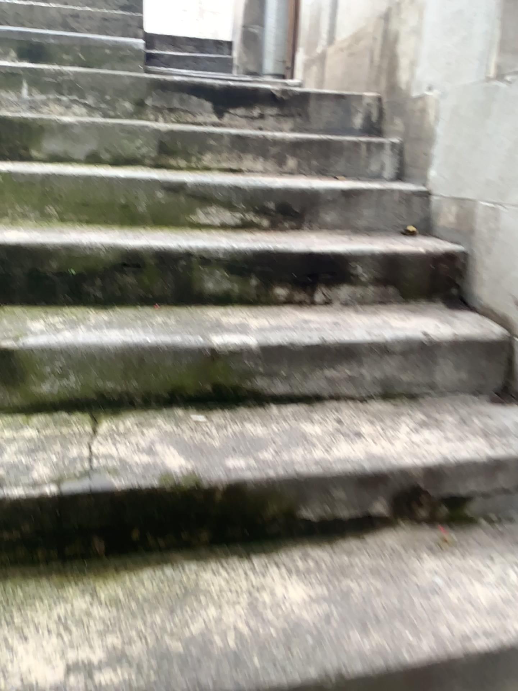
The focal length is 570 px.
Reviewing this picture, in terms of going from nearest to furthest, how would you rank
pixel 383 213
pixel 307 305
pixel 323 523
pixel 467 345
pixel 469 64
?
pixel 323 523
pixel 467 345
pixel 307 305
pixel 469 64
pixel 383 213

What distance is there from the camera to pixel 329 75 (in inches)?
117

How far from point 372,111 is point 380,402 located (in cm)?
147

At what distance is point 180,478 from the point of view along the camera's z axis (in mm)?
1080

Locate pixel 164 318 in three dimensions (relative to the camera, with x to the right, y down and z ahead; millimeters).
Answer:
(-231, -48, 1419)

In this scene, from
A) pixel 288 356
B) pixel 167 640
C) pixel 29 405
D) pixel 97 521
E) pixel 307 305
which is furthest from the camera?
pixel 307 305

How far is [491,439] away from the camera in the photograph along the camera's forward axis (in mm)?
1306

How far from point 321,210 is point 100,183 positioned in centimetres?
71

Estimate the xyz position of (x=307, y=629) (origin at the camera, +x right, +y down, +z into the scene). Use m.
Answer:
(0.08, 0.48, 0.95)

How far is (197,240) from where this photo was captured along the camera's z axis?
1.65 m

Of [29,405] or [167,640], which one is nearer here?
[167,640]

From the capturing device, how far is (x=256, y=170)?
6.76ft

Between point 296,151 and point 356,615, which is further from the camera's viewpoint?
point 296,151

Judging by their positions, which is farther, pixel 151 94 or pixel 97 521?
pixel 151 94

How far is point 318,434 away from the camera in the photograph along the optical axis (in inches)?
50.3

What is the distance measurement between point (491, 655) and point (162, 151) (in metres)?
1.75

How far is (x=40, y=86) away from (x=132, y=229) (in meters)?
0.95

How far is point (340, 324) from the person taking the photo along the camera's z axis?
1.47 meters

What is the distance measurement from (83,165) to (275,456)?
4.21 feet

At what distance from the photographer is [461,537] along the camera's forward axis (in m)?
1.21

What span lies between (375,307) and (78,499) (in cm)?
97

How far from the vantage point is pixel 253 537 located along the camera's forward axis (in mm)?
1146

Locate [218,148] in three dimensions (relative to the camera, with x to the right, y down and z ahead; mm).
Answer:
(-142, -682, 2062)
